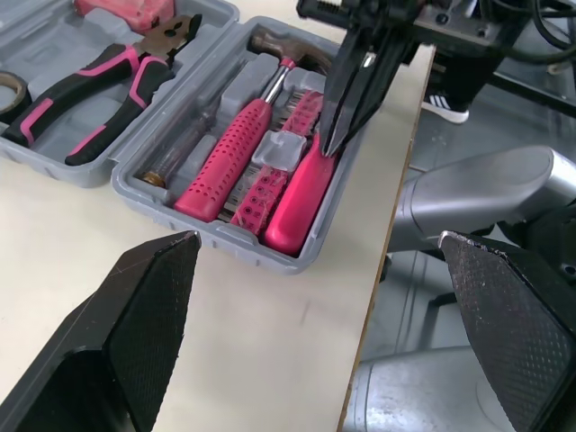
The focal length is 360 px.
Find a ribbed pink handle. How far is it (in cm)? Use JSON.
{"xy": [202, 202], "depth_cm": 19.2}
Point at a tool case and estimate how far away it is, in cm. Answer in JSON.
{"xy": [47, 42], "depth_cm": 24.7}
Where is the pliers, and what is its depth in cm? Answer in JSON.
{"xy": [147, 58], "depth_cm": 24.2}
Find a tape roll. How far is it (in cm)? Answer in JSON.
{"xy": [13, 81], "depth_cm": 22.1}
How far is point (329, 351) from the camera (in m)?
0.185
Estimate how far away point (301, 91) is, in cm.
26.2
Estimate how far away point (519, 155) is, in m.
0.378
